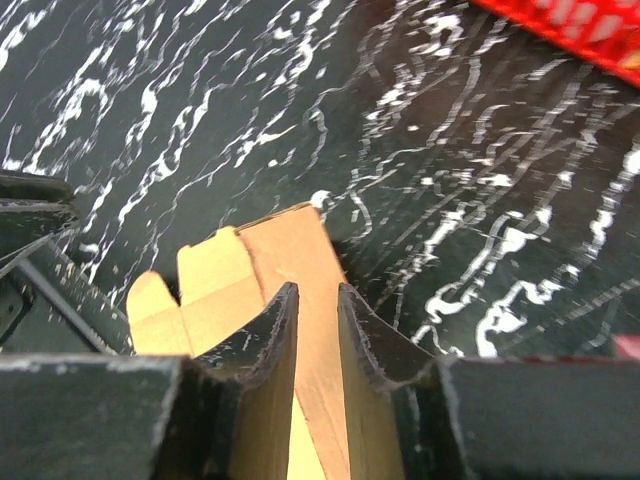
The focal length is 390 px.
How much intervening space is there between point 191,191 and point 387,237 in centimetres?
18.8

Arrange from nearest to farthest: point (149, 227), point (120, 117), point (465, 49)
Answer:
point (465, 49) < point (149, 227) < point (120, 117)

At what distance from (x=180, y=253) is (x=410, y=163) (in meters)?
0.213

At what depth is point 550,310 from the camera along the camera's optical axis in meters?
0.282

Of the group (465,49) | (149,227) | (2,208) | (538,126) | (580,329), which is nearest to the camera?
(2,208)

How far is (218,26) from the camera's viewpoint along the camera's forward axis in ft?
1.296

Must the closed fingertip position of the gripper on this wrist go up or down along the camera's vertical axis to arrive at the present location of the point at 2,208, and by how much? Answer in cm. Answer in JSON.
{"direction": "up", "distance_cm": 3.6}

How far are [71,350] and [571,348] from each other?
1.382 ft

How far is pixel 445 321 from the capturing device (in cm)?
29.6

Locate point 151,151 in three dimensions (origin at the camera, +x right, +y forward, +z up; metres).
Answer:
(-0.171, 0.385, 0.092)

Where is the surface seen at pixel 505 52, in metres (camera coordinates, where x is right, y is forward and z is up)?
(0.151, 0.324, 0.160)

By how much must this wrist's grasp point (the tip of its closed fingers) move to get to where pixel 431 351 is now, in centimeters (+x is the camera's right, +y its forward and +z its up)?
(8.3, 14.6, -6.2)

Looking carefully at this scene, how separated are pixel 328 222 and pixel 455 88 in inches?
6.12

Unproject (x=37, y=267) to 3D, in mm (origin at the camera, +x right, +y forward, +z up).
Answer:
(-290, 392, -23)

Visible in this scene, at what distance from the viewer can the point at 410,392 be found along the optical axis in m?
0.040

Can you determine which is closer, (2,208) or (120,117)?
(2,208)

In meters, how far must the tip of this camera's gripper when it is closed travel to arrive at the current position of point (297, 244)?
0.088

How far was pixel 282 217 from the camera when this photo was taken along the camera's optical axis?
238mm

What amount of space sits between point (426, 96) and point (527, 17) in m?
0.092

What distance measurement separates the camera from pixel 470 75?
32.7 cm

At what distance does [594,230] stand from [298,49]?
29.5 cm

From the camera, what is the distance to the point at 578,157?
296mm

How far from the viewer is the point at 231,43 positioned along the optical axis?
15.24 inches

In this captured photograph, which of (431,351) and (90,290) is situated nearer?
(431,351)

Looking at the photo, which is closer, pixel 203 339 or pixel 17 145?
pixel 203 339

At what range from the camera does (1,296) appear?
38.5 centimetres

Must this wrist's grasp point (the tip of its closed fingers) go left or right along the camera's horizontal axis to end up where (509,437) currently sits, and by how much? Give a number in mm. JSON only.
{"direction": "right", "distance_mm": 16}
